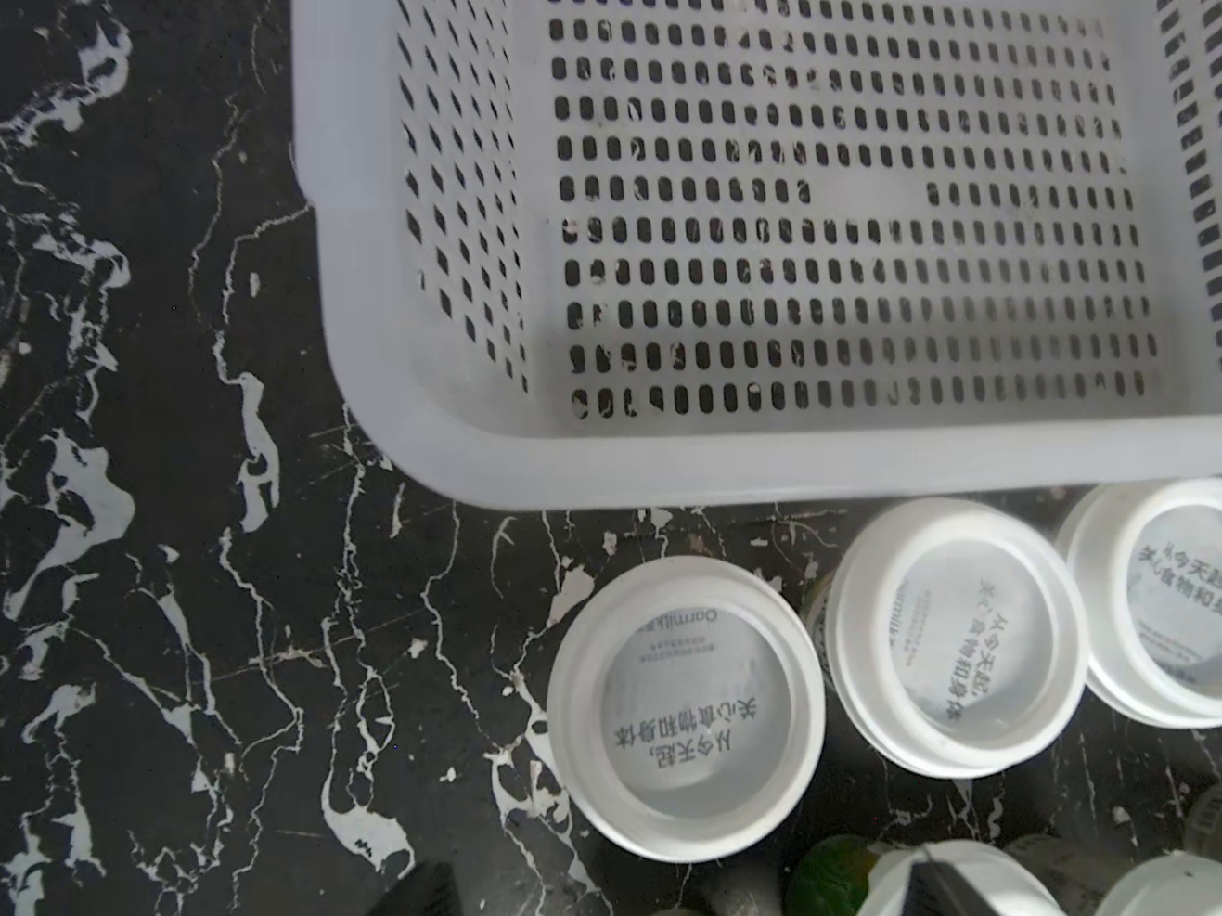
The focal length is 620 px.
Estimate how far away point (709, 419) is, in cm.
23.1
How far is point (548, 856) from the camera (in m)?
0.214
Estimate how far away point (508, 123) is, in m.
0.214
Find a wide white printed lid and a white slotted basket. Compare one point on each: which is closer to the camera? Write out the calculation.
Wide white printed lid: pixel (684, 702), depth ≈ 16.3 cm
White slotted basket: pixel (721, 249), depth ≈ 24.0 cm
Depths: 16.3 < 24.0
Closer to the camera: wide white printed lid
